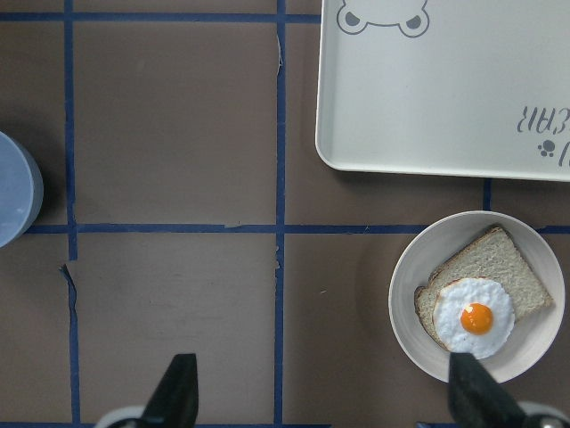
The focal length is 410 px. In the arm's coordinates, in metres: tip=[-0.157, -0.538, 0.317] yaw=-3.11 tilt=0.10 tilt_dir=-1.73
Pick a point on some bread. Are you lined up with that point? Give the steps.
Bread: pixel (493, 258)
Going straight down, the gripper lands at: (295, 262)
Gap right in the picture ≈ 0.222 m
Gap up in the picture ≈ 0.002 m
Picture right, in the arm's axes = (cos(yaw), sin(yaw)) = (cos(-3.11), sin(-3.11)) = (-1.000, -0.032)
Picture up, in the arm's axes = (-sin(yaw), cos(yaw)) = (0.032, -1.000)
Move = gap right · picture right + gap up · picture up = 0.222 · (-1.000, -0.032) + 0.002 · (0.032, -1.000) = (-0.222, -0.009) m
Goal = tip + move = (-0.157, -0.538) + (-0.222, -0.009) = (-0.379, -0.547) m
Distance to move = √((-0.222)² + (-0.009)²) = 0.222 m
Lined up (within 0.02 m)? 0.222 ≥ 0.02, so no
